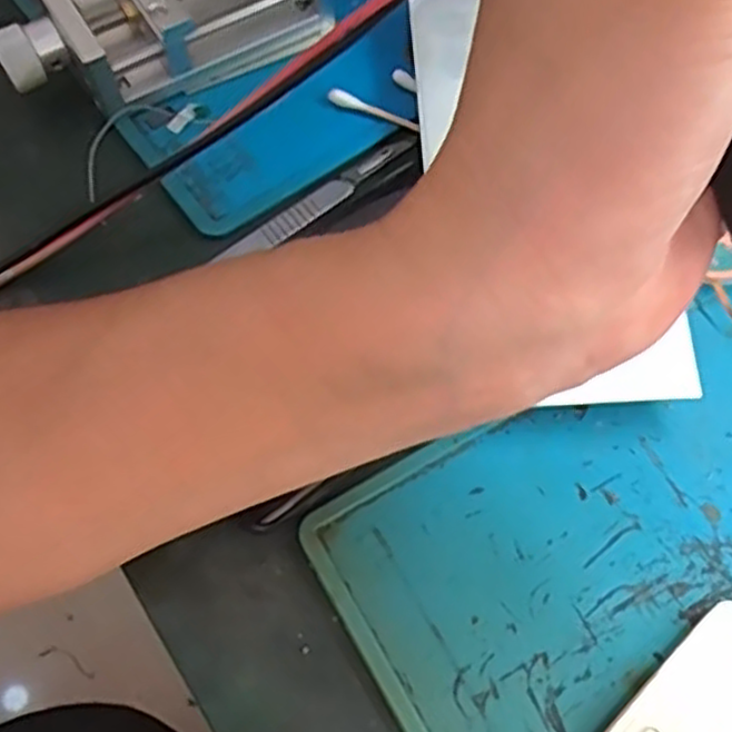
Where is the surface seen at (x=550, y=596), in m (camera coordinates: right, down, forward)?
(0.055, 0.069, 0.240)

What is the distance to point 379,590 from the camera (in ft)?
0.787

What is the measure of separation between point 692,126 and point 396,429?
0.082 m

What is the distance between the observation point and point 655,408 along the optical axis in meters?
0.263

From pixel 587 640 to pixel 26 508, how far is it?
15.9 cm

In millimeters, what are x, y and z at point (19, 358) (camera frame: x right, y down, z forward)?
(-80, -2, 191)

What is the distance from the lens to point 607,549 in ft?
0.807

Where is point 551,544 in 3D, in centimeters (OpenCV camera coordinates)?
(5.7, 5.5, 24.6)

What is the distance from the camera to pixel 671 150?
128mm

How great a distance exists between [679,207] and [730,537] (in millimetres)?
150

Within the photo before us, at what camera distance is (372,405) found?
0.528 feet

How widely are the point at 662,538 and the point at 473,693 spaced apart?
75 mm

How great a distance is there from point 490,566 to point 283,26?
21.1cm

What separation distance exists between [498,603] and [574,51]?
0.540 ft

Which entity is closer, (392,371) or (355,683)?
(392,371)

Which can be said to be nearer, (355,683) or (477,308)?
(477,308)

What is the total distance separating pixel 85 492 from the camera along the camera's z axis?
0.192m

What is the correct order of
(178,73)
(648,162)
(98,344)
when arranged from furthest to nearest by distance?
(178,73)
(98,344)
(648,162)

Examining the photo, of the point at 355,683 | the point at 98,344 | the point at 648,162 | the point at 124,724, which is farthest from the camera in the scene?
the point at 124,724

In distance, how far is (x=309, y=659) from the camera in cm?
23.4

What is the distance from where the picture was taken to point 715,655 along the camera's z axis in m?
0.227

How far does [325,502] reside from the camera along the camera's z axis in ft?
0.813

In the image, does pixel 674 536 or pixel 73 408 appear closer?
pixel 73 408
